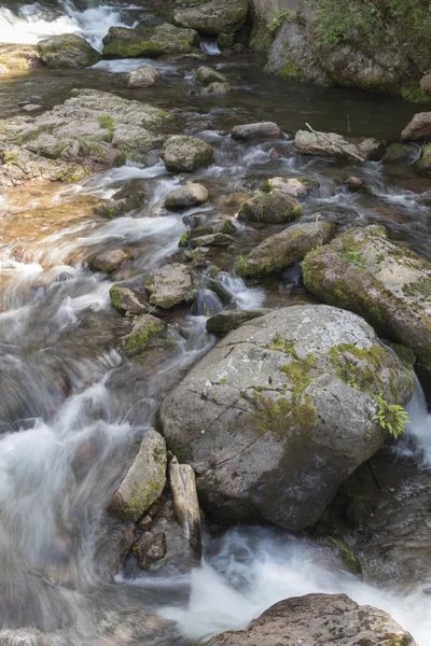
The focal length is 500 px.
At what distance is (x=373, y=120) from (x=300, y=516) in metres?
11.3

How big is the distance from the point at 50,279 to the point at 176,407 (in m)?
3.71

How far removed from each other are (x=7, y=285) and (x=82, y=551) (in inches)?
172

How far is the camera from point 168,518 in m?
4.10

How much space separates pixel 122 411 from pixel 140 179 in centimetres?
631

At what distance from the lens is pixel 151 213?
29.8ft

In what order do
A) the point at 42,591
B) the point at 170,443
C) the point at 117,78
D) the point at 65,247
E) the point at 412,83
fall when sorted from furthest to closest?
the point at 117,78 → the point at 412,83 → the point at 65,247 → the point at 170,443 → the point at 42,591

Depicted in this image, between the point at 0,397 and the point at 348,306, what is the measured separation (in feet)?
13.4

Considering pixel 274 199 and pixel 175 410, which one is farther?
pixel 274 199

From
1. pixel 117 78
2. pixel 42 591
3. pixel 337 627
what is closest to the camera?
pixel 337 627

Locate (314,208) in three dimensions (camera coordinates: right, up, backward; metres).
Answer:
(1.74, 2.03, -8.77)

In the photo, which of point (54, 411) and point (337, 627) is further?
point (54, 411)

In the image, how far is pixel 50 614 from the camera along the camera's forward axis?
355 cm

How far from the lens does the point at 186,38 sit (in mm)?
20234

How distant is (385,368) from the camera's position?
479 cm

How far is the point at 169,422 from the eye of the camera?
182 inches

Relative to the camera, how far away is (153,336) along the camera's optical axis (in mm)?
6105

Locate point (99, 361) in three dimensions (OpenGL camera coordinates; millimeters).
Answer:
(-1376, -454, -5891)

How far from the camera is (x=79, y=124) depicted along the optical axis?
11820 millimetres

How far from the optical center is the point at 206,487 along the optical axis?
4.27 m

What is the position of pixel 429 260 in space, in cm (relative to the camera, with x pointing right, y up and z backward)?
(311, 92, -722)

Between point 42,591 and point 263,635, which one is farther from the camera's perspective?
point 42,591

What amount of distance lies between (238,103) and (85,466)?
1246 centimetres
